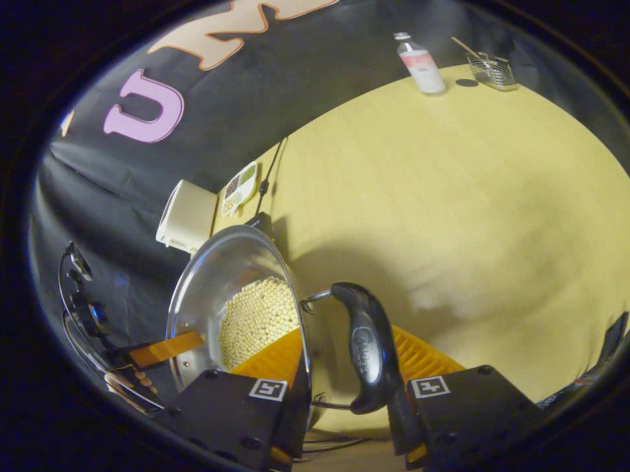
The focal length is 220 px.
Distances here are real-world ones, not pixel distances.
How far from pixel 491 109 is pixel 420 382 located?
0.453m

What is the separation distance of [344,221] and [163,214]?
62.4cm

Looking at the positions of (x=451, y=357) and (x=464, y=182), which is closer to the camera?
(x=451, y=357)

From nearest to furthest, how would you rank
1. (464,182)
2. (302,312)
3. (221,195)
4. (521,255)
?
(302,312)
(521,255)
(464,182)
(221,195)

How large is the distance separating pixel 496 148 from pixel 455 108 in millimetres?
140

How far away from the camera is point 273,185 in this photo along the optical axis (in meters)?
0.505

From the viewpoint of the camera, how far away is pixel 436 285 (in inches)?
8.11

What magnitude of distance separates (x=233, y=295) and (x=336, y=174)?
292mm

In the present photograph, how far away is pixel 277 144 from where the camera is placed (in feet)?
1.888

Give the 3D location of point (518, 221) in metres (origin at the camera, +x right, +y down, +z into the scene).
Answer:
(0.235, -0.022, 0.160)

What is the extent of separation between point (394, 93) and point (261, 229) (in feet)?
1.538

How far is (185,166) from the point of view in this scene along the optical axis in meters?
0.577

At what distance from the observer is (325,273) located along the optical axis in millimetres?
315

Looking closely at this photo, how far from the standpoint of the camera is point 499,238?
17.3 cm

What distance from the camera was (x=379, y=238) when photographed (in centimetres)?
27.7

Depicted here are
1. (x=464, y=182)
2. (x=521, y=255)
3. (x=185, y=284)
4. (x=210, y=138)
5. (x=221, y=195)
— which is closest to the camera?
(x=521, y=255)

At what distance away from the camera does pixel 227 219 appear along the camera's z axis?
1.955ft

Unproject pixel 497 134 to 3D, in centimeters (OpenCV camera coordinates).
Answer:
(27.4, -18.8, 19.8)

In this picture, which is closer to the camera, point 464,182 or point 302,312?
point 302,312

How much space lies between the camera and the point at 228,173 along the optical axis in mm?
651

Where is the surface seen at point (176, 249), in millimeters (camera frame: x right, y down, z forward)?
(-548, 54, 701)

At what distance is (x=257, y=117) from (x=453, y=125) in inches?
18.64

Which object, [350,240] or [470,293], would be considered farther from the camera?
[350,240]
